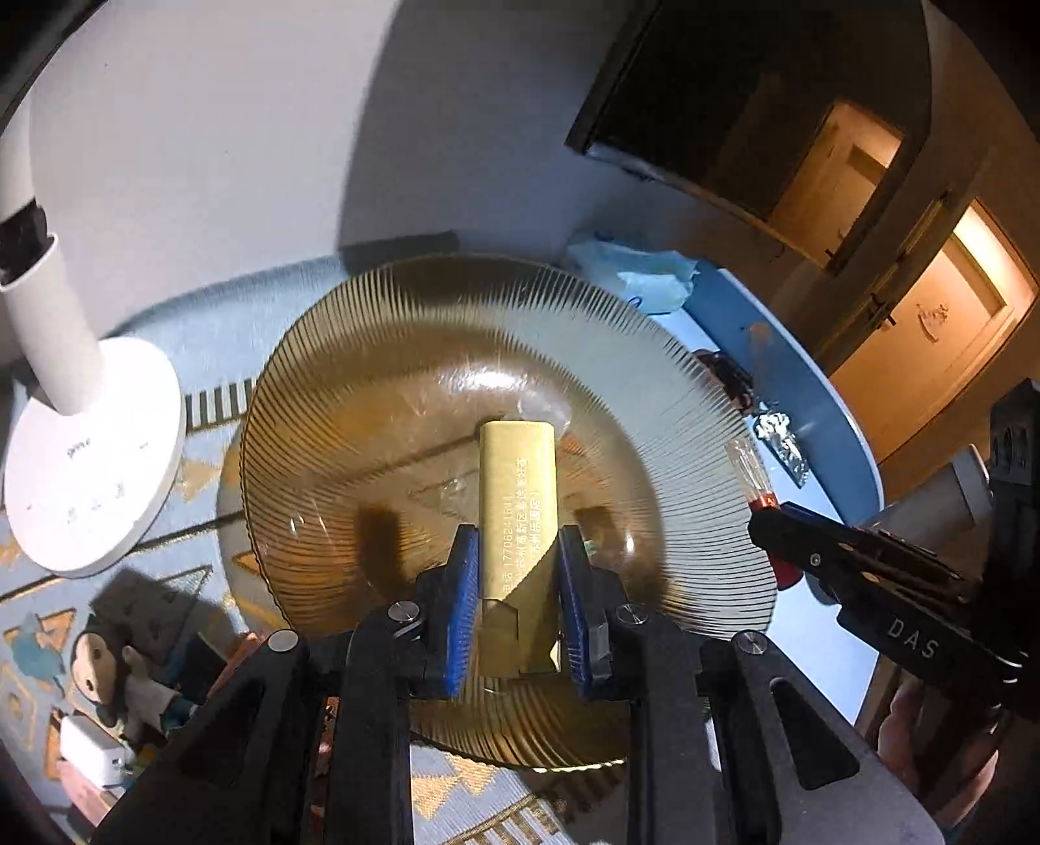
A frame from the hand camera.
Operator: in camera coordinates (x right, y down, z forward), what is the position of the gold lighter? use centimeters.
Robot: (0.1, 5.5, 10.1)
